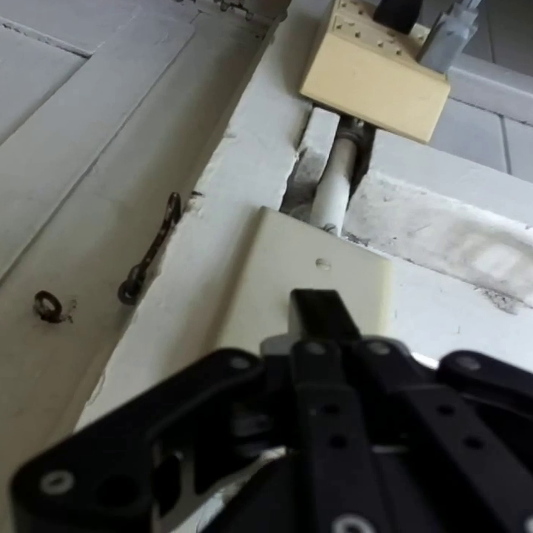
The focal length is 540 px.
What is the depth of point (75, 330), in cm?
27.0
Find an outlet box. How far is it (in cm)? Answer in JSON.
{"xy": [369, 80], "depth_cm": 32.9}
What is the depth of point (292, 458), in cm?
9.1
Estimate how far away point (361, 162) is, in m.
0.32
